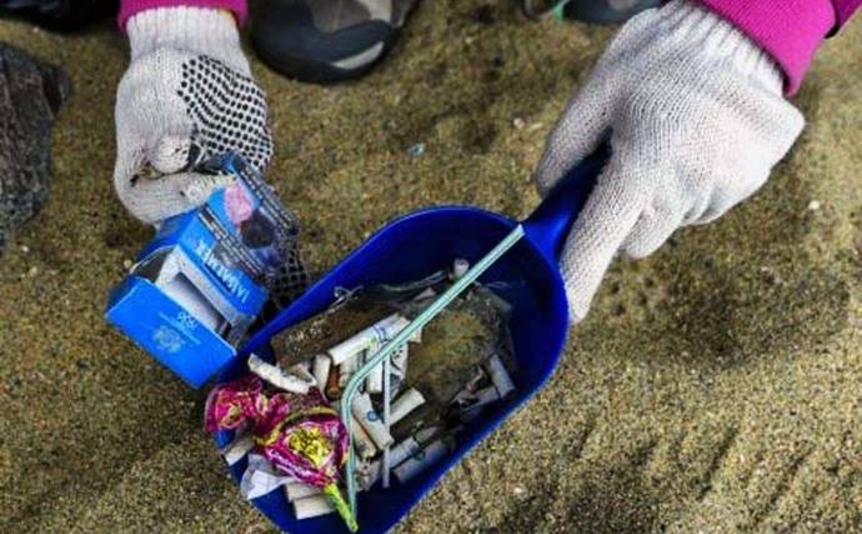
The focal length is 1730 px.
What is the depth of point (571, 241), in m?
0.76
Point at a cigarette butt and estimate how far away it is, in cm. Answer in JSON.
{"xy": [399, 454], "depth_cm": 73.7}
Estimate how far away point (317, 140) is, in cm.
92.8
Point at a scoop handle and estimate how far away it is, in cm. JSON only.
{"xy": [564, 205], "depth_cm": 76.6}
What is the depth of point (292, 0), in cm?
96.4
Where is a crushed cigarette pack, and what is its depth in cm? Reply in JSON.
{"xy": [205, 277], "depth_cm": 73.4}
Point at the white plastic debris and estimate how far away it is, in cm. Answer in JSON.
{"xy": [281, 375], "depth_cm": 70.6}
